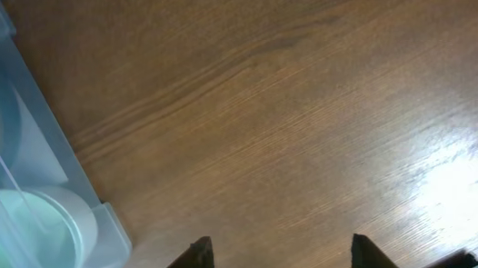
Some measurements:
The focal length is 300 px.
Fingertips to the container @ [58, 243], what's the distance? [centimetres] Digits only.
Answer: 32.1
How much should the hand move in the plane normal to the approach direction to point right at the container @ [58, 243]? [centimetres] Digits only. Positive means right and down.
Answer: (-23.0, 15.3)
